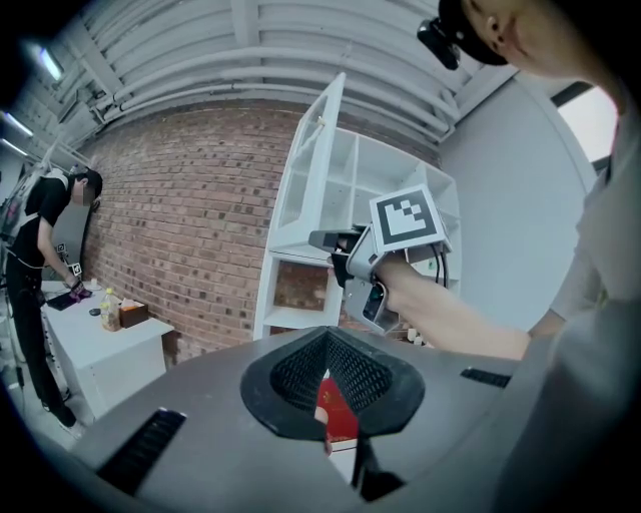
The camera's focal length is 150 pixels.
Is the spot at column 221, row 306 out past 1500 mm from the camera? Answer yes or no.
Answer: No
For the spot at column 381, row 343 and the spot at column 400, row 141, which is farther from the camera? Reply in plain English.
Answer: Checking the spot at column 381, row 343 against the spot at column 400, row 141, the farther from the camera turns out to be the spot at column 400, row 141.
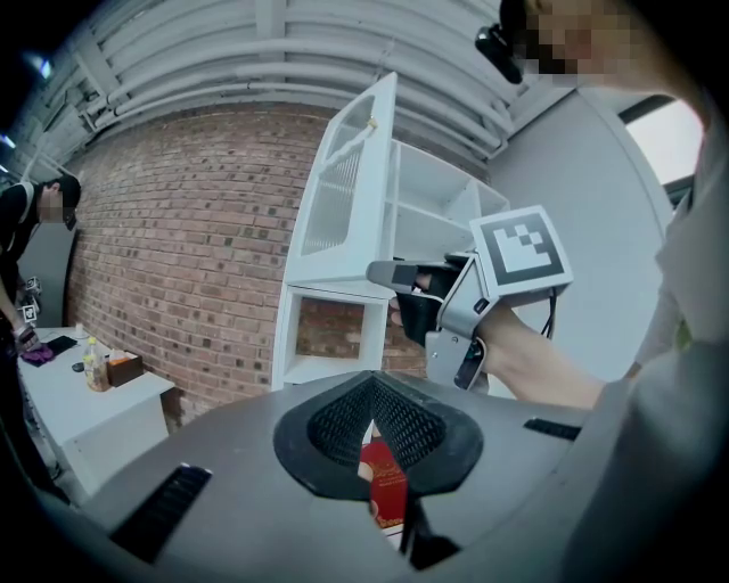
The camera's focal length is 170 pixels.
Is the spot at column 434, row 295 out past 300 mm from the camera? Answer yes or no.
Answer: No
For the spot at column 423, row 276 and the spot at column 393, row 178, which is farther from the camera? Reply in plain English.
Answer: Checking the spot at column 423, row 276 against the spot at column 393, row 178, the farther from the camera turns out to be the spot at column 393, row 178.
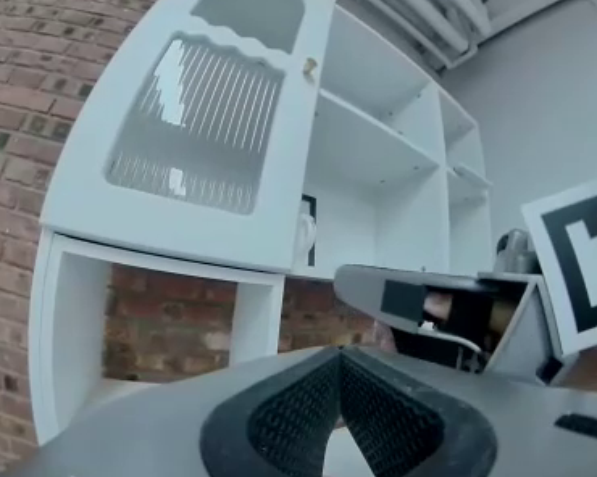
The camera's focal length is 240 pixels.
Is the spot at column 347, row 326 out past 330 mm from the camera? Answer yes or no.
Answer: Yes
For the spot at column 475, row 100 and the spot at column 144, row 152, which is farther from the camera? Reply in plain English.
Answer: Checking the spot at column 475, row 100 against the spot at column 144, row 152, the farther from the camera turns out to be the spot at column 475, row 100.
